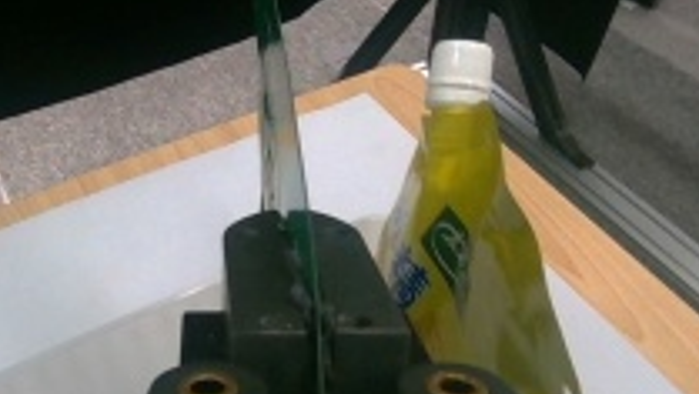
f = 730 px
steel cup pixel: Not in frame.
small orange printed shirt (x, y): Not found.
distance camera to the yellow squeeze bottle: 22.9 centimetres.
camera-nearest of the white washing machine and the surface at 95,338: Not found.
